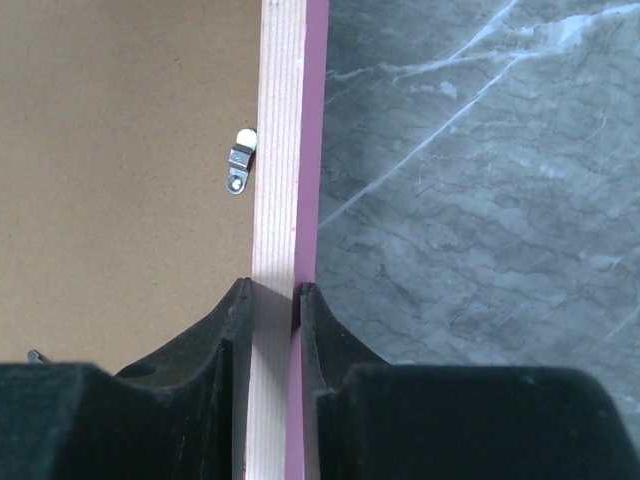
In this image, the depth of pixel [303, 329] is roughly 0.102 meters.
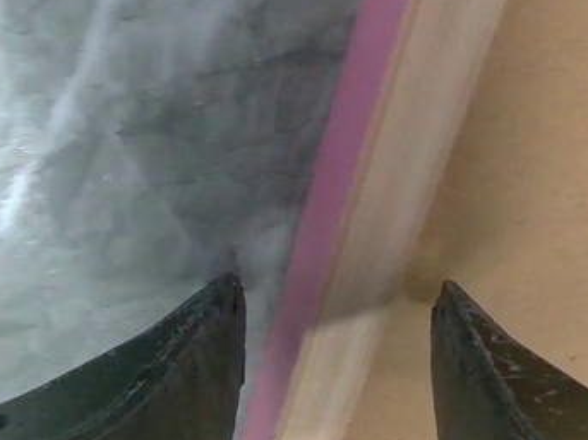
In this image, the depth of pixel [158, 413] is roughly 0.088 meters.
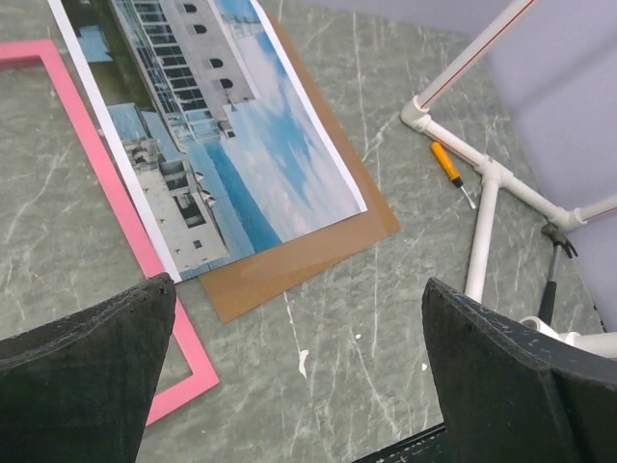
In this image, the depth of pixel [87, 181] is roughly 0.462 meters.
